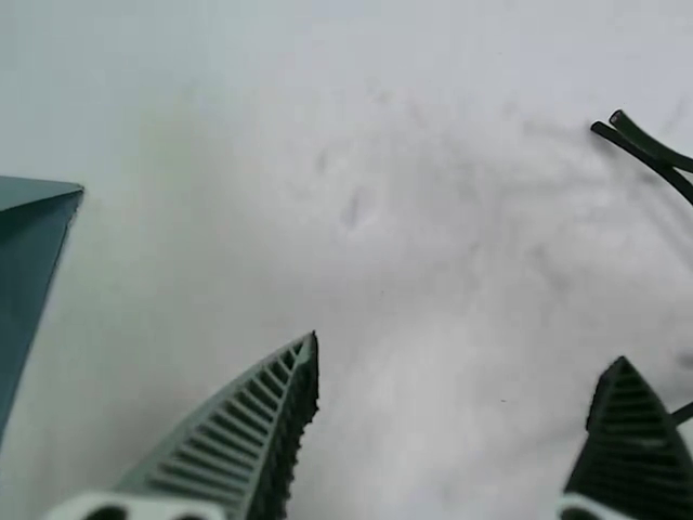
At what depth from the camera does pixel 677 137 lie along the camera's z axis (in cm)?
18.3

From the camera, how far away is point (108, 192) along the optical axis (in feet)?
0.663

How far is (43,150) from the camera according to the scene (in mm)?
211

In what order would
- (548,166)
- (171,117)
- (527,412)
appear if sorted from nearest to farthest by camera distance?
(527,412) < (548,166) < (171,117)

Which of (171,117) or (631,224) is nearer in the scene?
(631,224)

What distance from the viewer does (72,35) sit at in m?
0.225

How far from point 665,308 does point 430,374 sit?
8.3 cm

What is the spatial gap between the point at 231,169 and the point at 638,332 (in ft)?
0.531

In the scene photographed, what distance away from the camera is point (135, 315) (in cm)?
18.7

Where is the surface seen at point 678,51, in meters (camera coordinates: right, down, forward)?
(0.131, -0.083, 0.193)

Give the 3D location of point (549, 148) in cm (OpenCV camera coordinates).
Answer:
(7.7, -4.3, 18.8)

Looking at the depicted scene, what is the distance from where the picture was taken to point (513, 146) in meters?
0.189

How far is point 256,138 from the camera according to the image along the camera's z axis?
202 mm

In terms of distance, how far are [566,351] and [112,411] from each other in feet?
0.534

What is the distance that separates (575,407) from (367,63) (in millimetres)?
154

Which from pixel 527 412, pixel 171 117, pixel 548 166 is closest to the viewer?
pixel 527 412

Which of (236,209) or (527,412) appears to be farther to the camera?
(236,209)

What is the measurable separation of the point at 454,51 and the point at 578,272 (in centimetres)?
10.2

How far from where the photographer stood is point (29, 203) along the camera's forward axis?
0.626 ft

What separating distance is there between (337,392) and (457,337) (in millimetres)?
47

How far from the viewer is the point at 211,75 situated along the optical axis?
0.696 ft

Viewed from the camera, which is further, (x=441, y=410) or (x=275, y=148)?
(x=275, y=148)

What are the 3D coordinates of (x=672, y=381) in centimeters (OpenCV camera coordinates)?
(10.7, 4.0, 16.2)
